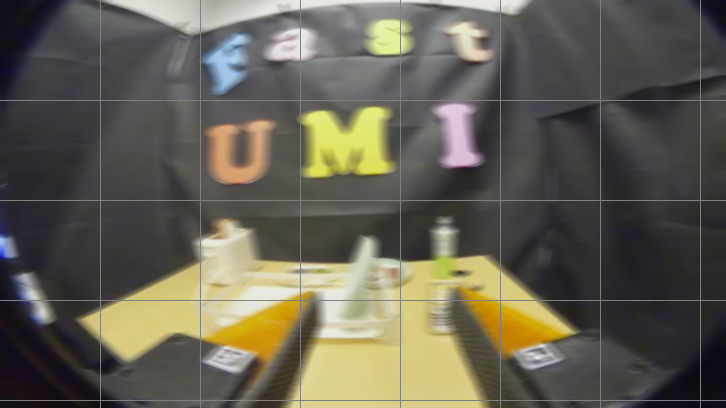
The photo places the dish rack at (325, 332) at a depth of 473 millimetres.
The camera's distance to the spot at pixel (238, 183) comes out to 1027 millimetres.
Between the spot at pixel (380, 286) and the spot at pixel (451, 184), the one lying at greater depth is the spot at pixel (451, 184).
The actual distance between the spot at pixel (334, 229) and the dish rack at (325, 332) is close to 596 millimetres.
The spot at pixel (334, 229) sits 1038 millimetres from the camera.
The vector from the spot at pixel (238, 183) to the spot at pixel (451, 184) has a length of 890 millimetres.
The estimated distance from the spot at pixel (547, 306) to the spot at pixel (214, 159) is 1705 millimetres.
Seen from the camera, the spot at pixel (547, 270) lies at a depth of 944 millimetres.
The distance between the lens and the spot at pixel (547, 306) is 894 millimetres.
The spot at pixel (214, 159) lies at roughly 1018 millimetres from the camera.
